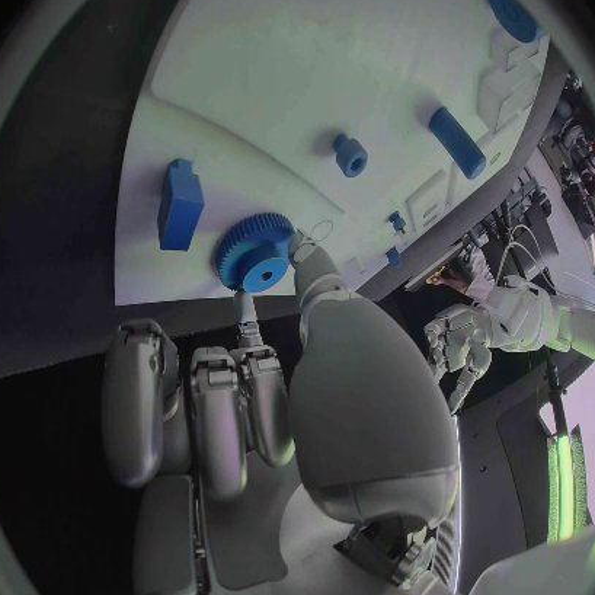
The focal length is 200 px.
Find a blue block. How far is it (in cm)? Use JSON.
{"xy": [179, 201], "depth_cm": 5.3}
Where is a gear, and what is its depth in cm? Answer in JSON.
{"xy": [256, 250], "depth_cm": 11.6}
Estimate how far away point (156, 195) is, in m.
0.067
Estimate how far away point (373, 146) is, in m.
0.085
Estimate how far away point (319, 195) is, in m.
0.119
